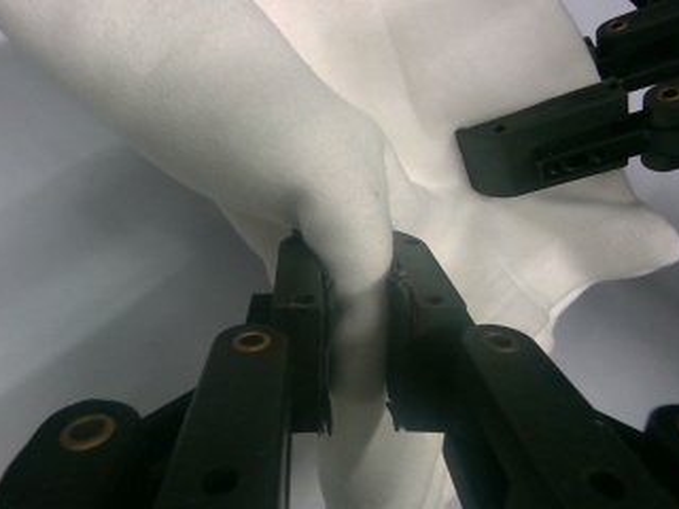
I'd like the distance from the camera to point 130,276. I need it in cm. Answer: 14.6
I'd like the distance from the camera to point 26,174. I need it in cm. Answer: 14.6
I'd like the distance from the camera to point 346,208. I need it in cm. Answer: 8.8
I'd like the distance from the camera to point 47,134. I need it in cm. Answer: 15.4
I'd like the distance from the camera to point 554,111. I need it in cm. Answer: 10.5
